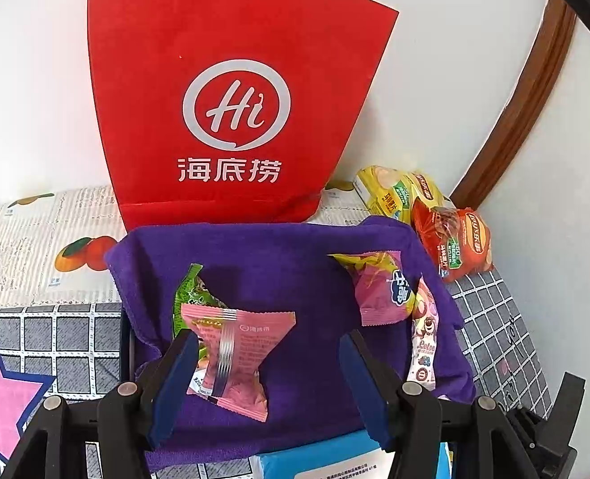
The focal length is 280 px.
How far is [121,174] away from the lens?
0.207 metres

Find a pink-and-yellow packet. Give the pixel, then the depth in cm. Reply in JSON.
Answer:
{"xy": [381, 293], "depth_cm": 24.3}

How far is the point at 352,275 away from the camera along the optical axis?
0.975 feet

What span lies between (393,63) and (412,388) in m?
0.397

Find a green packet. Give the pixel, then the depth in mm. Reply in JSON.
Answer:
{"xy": [189, 298], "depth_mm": 185}

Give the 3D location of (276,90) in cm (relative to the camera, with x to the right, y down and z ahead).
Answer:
(-1.2, -11.6, 19.0)

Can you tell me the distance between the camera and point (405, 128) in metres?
0.417

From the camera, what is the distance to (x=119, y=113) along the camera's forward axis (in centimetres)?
16.2

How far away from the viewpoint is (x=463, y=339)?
30.0 centimetres

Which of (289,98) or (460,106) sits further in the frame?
(460,106)

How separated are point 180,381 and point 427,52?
46.9 centimetres

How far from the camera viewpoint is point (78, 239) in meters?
0.247

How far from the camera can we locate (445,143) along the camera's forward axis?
47.2 centimetres

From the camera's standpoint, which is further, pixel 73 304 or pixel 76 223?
pixel 76 223

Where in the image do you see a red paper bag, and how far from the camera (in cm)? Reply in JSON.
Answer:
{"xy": [229, 65], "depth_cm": 16.4}

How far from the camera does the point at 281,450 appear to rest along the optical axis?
0.462ft

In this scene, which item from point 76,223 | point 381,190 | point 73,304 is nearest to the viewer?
point 73,304

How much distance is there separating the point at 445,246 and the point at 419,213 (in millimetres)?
60

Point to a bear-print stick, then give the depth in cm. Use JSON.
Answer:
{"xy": [424, 342], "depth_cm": 24.4}

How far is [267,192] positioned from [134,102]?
0.156 meters

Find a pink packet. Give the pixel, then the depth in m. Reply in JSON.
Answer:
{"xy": [238, 347], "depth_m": 0.169}

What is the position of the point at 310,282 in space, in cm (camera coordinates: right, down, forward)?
(1.7, 4.5, 28.8)

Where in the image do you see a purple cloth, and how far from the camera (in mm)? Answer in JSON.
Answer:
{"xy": [297, 266], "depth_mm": 294}
